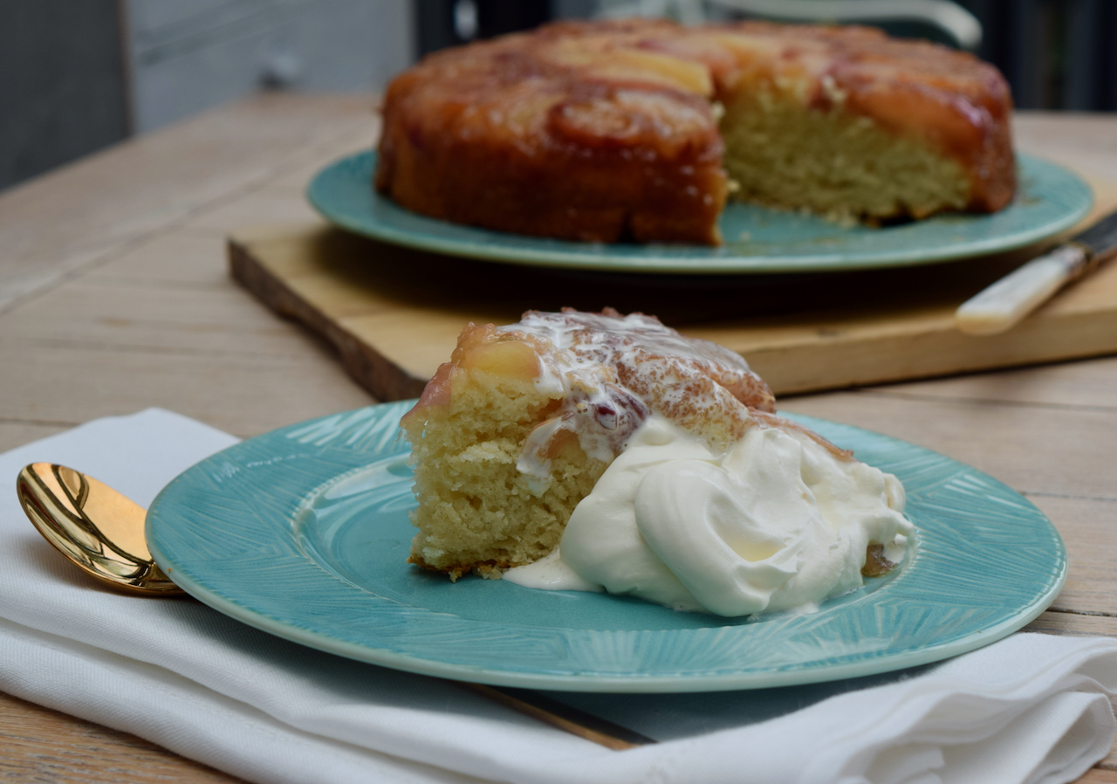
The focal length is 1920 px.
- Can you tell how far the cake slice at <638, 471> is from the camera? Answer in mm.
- 442 millimeters
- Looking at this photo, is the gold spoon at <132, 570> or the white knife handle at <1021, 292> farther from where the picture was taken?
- the white knife handle
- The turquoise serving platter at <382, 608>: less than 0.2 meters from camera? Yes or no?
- no
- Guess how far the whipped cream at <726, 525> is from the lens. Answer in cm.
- 43.0 centimeters
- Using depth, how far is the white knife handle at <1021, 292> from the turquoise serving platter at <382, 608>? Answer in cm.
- 31.7 centimeters
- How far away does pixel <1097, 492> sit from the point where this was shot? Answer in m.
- 0.544 meters
